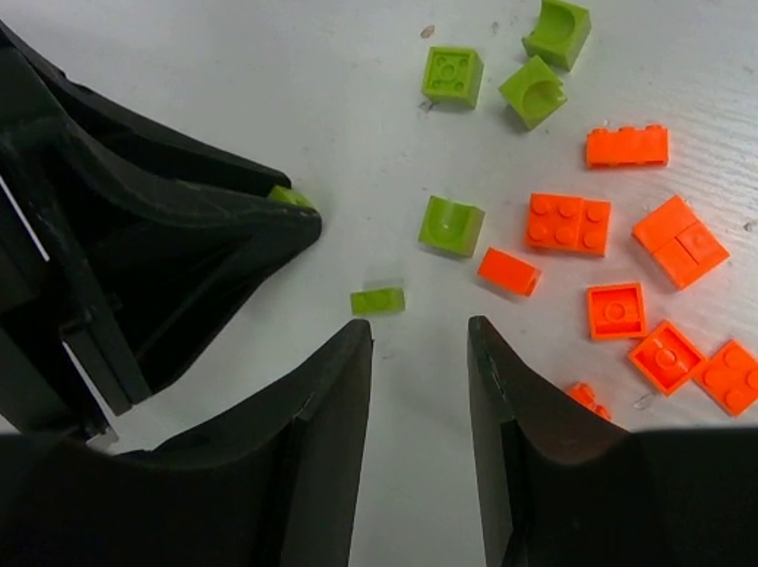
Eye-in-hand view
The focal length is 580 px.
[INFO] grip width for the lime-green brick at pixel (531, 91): 1.6cm
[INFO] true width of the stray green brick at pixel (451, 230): 1.8cm
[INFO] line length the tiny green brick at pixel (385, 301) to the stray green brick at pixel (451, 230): 3.3cm
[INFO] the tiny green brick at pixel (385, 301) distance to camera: 19.5cm
